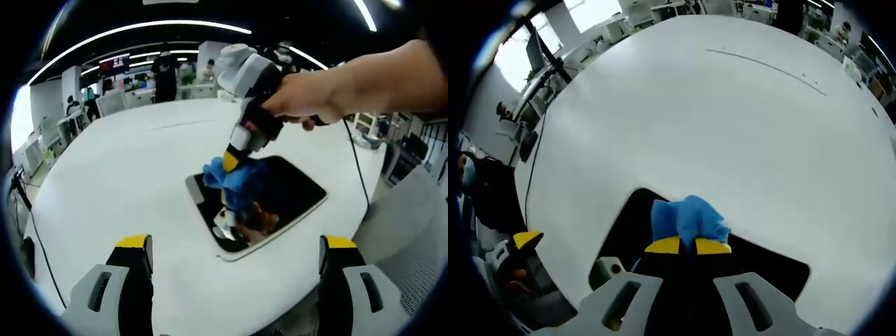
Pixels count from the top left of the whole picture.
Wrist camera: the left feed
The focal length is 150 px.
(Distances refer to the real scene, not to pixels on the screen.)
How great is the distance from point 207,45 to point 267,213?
20.955 feet

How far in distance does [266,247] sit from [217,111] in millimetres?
698

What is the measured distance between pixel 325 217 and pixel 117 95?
2.583m

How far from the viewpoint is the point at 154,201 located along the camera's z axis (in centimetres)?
21.3

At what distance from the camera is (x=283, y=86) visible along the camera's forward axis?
147 millimetres

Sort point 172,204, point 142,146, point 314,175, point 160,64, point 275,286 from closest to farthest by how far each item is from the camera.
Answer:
point 275,286 < point 172,204 < point 314,175 < point 142,146 < point 160,64

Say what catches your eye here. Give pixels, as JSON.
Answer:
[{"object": "mirror", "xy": [280, 193]}]

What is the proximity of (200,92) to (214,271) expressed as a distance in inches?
118.34

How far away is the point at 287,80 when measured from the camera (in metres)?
0.146

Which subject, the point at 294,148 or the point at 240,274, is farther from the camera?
the point at 294,148

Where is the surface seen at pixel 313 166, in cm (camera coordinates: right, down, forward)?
(21.5, -1.2, 34.5)

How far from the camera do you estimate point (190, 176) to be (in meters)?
0.268

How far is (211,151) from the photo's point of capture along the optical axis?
0.359m

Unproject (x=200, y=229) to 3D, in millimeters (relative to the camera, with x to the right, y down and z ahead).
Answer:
(-41, 78, 184)

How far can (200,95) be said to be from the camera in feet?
8.576

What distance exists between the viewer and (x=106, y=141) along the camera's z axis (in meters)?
0.392

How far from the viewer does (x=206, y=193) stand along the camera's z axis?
237 millimetres

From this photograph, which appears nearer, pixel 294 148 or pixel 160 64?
pixel 294 148
